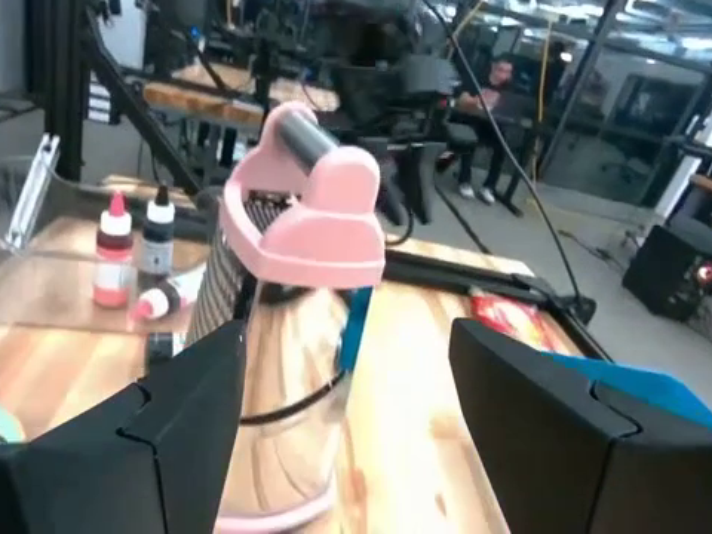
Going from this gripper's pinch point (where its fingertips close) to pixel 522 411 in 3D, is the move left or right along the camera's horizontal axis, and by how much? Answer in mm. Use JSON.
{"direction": "right", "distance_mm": 26}

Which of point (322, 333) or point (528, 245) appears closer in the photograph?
point (322, 333)

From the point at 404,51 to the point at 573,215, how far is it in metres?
5.18

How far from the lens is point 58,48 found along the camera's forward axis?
51.7cm

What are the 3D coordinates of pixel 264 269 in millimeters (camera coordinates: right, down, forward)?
(-45, 1, 232)

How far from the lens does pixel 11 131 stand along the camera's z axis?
2945mm

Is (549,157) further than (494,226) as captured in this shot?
Yes

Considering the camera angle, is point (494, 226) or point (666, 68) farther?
point (666, 68)

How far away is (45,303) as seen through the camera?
1.355 feet

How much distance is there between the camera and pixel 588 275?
3.67 metres

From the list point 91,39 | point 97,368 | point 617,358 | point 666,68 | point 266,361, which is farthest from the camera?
point 666,68

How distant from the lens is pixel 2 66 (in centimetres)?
337.5

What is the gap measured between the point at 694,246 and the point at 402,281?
3.18m

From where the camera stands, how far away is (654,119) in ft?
16.42

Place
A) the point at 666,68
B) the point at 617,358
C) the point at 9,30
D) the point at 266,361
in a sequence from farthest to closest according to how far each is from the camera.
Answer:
the point at 666,68 → the point at 9,30 → the point at 617,358 → the point at 266,361

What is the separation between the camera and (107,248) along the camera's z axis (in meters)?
0.44

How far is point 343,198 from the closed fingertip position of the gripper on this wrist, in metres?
0.13

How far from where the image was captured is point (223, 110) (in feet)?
5.02

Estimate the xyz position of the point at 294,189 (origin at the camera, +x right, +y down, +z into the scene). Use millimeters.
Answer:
(-41, -51, 311)

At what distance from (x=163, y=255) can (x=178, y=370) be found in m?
0.46

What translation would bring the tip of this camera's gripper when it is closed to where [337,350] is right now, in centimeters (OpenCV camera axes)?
(-1.2, 3.1, 17.1)

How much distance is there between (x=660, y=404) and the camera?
0.54 m

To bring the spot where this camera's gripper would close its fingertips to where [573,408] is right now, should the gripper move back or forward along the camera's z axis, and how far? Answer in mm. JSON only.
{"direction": "back", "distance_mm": 41}

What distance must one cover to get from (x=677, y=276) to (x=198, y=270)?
3.53 metres

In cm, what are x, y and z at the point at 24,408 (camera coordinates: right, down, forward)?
(-25.1, 10.8, 34.3)

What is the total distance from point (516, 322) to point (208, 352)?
25.00 inches

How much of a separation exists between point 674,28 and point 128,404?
5.94 metres
